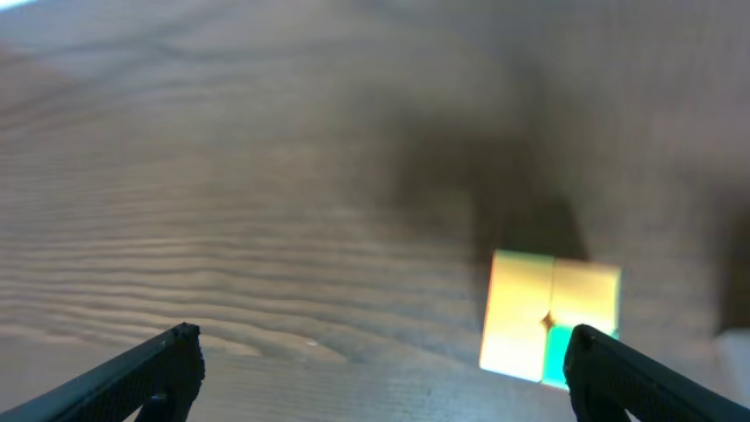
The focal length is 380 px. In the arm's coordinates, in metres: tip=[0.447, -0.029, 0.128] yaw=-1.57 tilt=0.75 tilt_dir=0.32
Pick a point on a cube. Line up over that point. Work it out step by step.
Cube: at (553, 293)
Where the gripper would land: (439, 326)
Offset right in the picture ≈ 0.054 m
Offset up in the picture ≈ 0.016 m
Picture right, in the arm's axes = (cos(yaw), sin(yaw)) = (cos(-1.57), sin(-1.57)) = (0.001, -1.000)
Picture up, in the arm's axes = (-sin(yaw), cos(yaw)) = (1.000, 0.001)
Move = offset right × picture right + offset up × picture up = 0.054 × (0.001, -1.000) + 0.016 × (1.000, 0.001) = (0.016, -0.054) m
Goal = tip + move = (0.447, -0.029) + (0.016, -0.054) = (0.463, -0.083) m
Distance to move = √(0.016² + (-0.054)²) = 0.056 m
Lined up before the move (within 0.02 m)? 0.056 ≥ 0.02, so no
